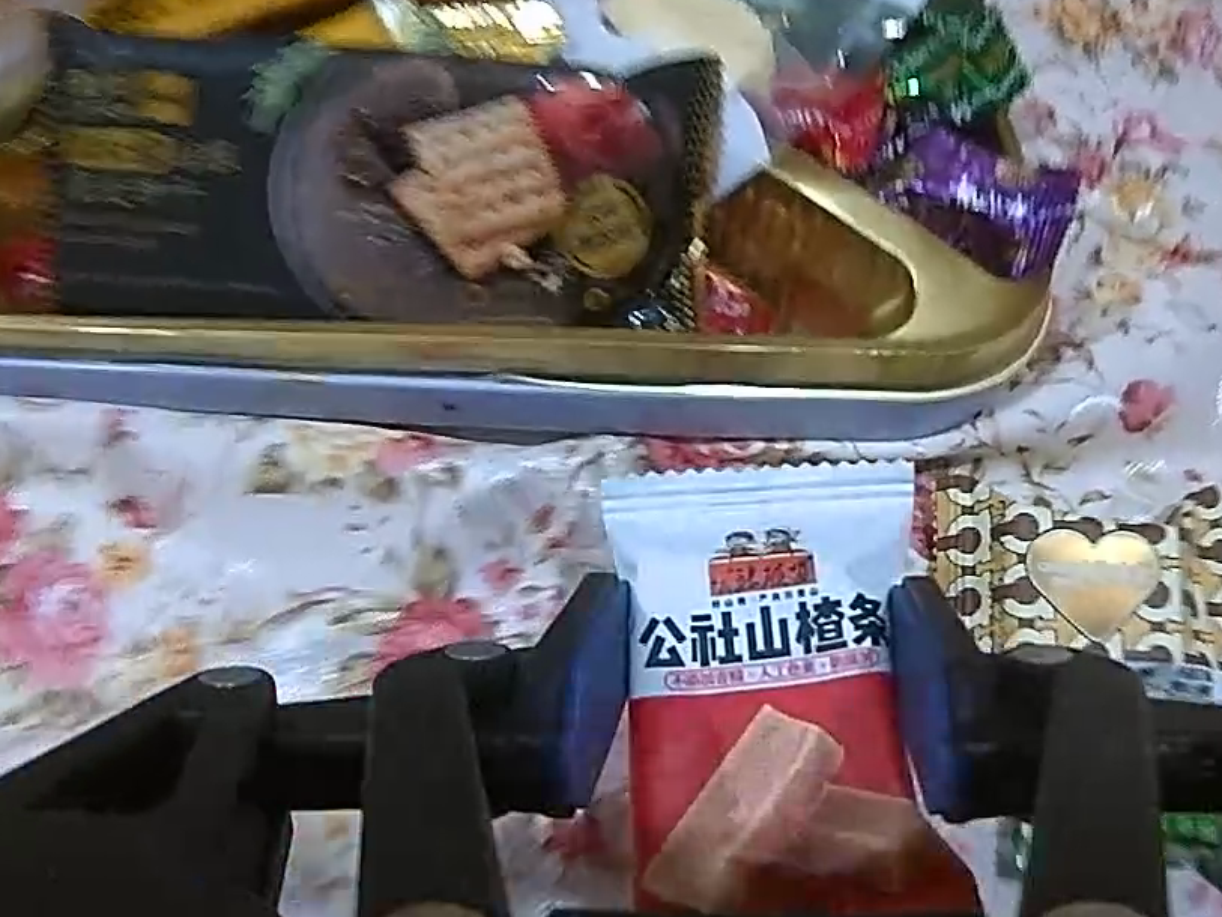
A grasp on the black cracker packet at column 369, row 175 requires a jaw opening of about 51 mm.
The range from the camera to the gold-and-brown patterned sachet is 212 mm.
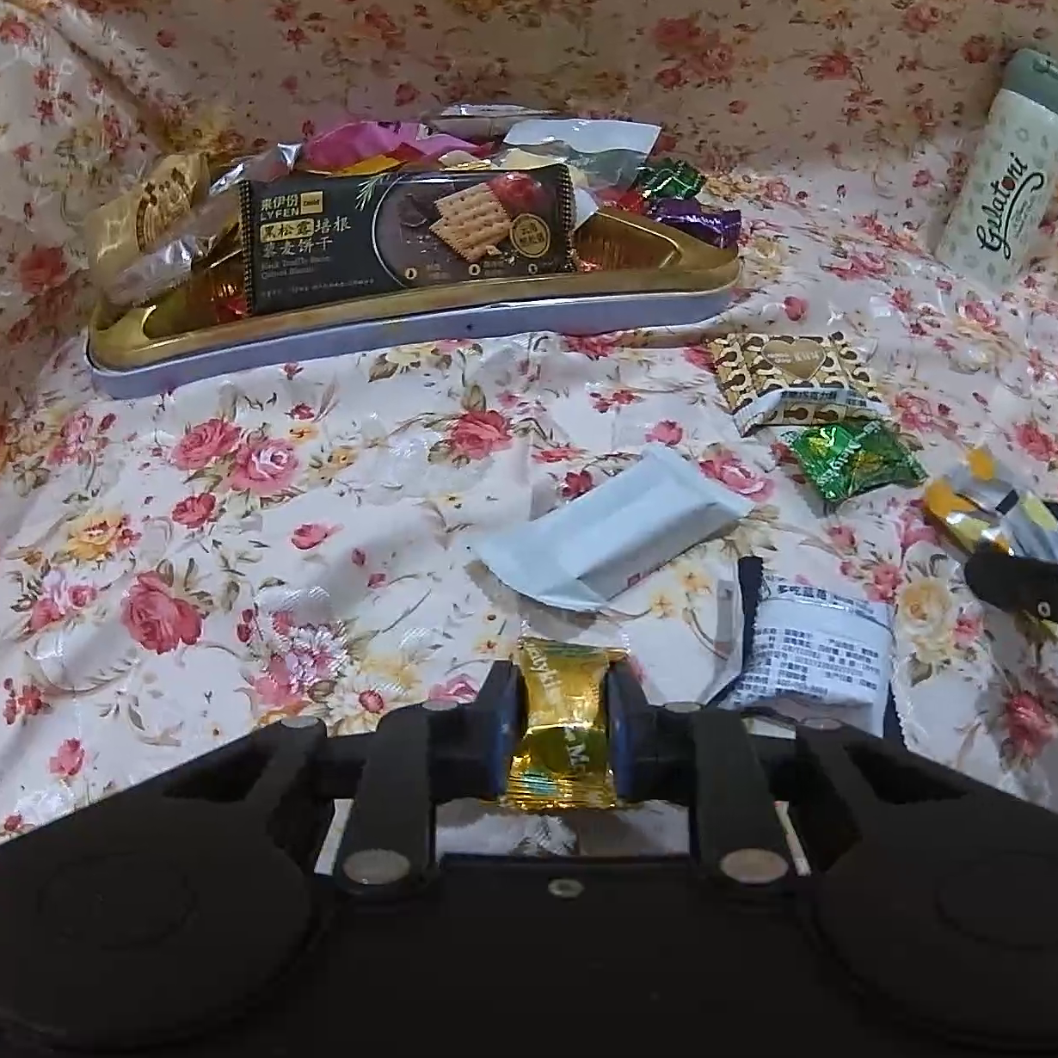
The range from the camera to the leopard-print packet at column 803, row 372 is 237 mm.
